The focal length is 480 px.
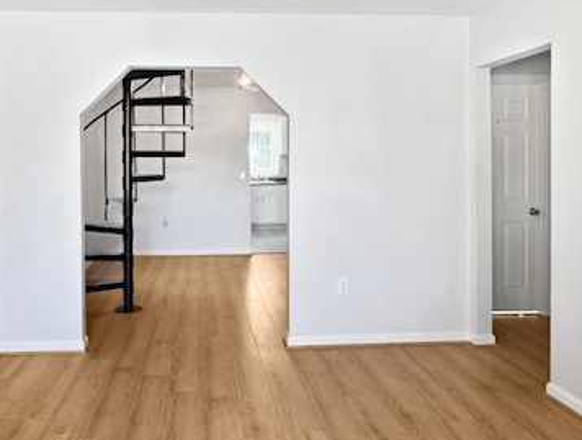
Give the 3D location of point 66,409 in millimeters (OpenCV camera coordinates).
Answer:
(-1236, 1024, 2631)

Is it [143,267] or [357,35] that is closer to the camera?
[357,35]

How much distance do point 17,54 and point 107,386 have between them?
229 centimetres

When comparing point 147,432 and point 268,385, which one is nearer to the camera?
point 147,432

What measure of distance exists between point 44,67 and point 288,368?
8.63ft

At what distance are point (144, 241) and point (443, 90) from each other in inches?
179

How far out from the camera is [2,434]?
2366 millimetres

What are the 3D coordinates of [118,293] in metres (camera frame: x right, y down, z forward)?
(-1.81, 0.75, 4.95)

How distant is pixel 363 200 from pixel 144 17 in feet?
6.76

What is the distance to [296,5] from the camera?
3.17 metres

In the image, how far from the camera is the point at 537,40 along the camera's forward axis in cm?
296

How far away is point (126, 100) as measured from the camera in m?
4.15

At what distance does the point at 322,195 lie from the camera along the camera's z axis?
361 centimetres

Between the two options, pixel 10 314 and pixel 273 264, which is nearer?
pixel 10 314

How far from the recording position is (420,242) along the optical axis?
3764 mm

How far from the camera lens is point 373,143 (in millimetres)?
3626

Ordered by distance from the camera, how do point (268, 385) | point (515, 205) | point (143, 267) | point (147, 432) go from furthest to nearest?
point (143, 267) → point (515, 205) → point (268, 385) → point (147, 432)

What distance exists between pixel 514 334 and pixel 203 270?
3.34 m

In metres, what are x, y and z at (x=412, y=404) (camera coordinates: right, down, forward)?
(0.65, 1.00, 2.90)

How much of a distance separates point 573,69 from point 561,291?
1.22 metres

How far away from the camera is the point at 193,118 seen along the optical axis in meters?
6.64

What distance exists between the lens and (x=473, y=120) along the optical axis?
12.1 ft

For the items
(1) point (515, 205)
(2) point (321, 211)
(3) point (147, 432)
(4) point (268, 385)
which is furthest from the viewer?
(1) point (515, 205)
